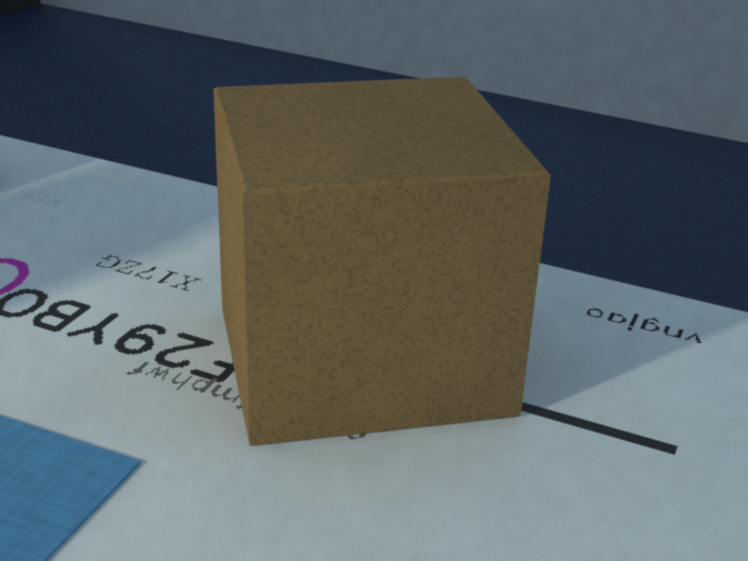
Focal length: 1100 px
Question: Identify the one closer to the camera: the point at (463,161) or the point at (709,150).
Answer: point at (463,161)

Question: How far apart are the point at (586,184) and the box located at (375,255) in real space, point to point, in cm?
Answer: 221

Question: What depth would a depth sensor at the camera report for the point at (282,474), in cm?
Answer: 26

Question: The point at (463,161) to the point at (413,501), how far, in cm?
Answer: 8

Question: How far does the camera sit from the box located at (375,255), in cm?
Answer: 25

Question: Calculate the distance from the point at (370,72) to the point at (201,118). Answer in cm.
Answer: 55

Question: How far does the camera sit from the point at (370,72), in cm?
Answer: 298

